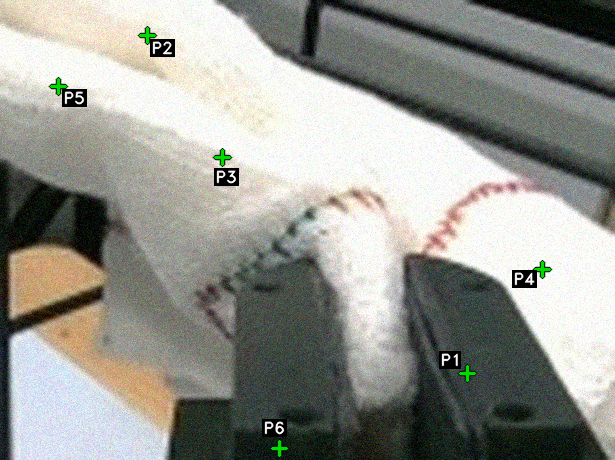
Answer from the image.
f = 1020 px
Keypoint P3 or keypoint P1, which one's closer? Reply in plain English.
Looks like keypoint P1.

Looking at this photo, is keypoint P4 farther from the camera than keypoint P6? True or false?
True.

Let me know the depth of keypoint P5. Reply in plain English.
Estimated at 12.3 cm.

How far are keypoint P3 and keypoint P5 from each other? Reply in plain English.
Close to 2.7 cm.

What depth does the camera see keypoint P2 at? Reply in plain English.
Keypoint P2 sits about 12.6 cm away.

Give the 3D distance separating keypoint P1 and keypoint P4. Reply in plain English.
roughly 2.5 cm

